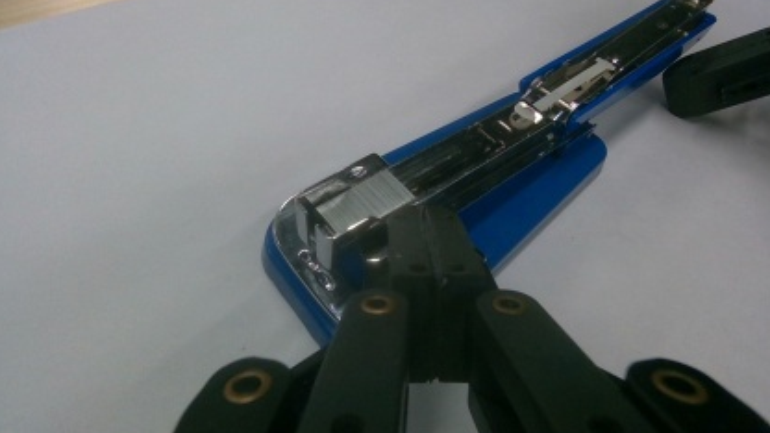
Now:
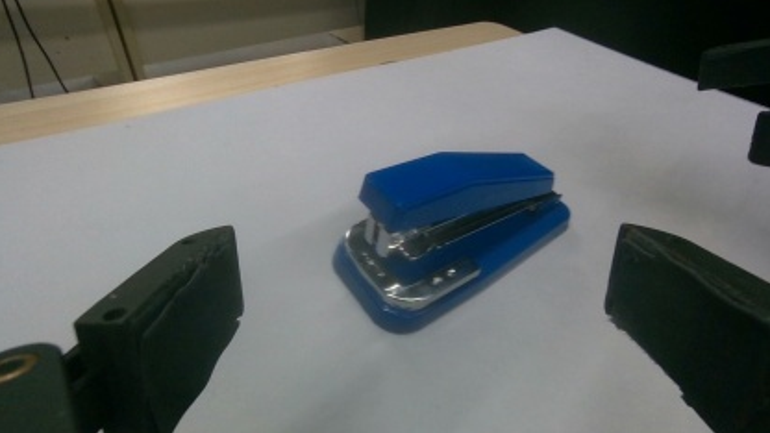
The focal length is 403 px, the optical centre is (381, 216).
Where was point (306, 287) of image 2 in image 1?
[221, 307]
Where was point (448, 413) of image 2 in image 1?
out of view
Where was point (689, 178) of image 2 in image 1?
hidden
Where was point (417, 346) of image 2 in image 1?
hidden
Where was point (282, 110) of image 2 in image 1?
[189, 20]
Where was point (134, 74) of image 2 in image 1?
out of view
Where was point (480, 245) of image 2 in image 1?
[484, 215]
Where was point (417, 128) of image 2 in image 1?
[384, 35]
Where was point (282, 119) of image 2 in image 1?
[189, 34]
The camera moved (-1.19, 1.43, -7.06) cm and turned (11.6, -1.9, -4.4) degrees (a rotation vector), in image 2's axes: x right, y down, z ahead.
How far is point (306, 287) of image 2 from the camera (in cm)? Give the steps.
In image 1: (221, 307)
Lens distortion: small
Without the rotation = (221, 307) rotated by (-11.6, 1.9, 4.4) degrees = (216, 383)
Shift in y = 383 − 287 = 96 px
Pixels from centre = 383 − 216 = 167 px
Depth = (focal length × move down − pixels from centre × move ahead) ÷ shift = (403 × 1.43 − 167 × (-7.06)) ÷ 96 = (576.29 − (-1179.02)) ÷ 96 = 1755.31 ÷ 96 = 18.3 cm
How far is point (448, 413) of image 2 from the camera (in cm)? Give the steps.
In image 1: out of view, so can't triangulate
Estimated depth ≈ 14.9 cm
